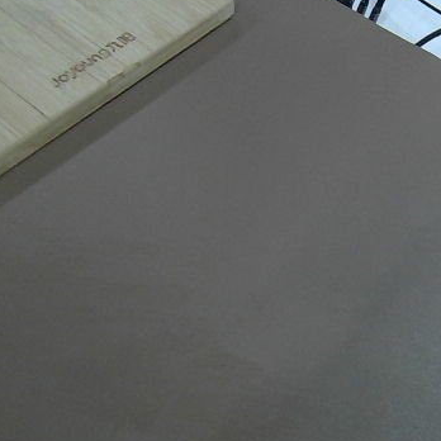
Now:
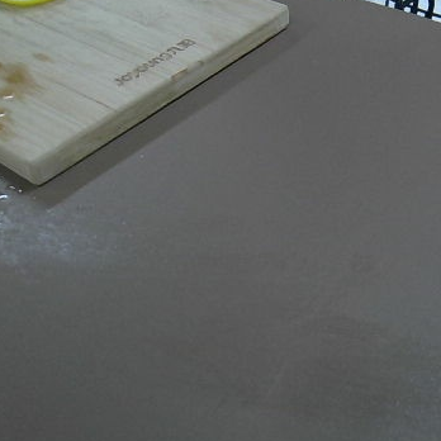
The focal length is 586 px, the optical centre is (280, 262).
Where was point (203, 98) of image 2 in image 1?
[138, 100]
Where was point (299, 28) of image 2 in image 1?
[246, 18]
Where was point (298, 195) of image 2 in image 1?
[211, 224]
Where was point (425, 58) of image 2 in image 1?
[356, 73]
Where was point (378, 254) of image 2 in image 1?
[270, 293]
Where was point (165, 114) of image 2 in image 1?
[99, 117]
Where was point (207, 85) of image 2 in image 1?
[143, 85]
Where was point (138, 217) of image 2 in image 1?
[65, 235]
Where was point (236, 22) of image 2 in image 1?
[178, 14]
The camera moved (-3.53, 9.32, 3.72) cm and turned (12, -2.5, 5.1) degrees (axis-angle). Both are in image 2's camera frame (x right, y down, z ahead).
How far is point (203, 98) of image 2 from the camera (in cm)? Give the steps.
In image 1: (138, 100)
Lens distortion: small
Corrected for the turn = (138, 100) rotated by (-12, 2.5, -5.1) degrees = (161, 239)
Disparity in y = 239 − 98 = 141 px
Pixels from centre = 239 − 262 = -23 px
Depth = (focal length × move down − pixels from centre × move ahead) ÷ disparity = (586 × 9.32 − (-23) × 3.72) ÷ 141 = (5461.52 − (-85.56)) ÷ 141 = 5547.08 ÷ 141 = 39.3 cm
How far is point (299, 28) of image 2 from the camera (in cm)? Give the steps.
In image 1: (246, 18)
Lens distortion: small
Corrected for the turn = (246, 18) rotated by (-12, 2.5, -5.1) degrees = (258, 155)
Disparity in y = 155 − 28 = 127 px
Pixels from centre = 155 − 262 = -107 px
Depth = (focal length × move down − pixels from centre × move ahead) ÷ disparity = (586 × 9.32 − (-107) × 3.72) ÷ 127 = (5461.52 − (-398.04)) ÷ 127 = 5859.56 ÷ 127 = 46.1 cm
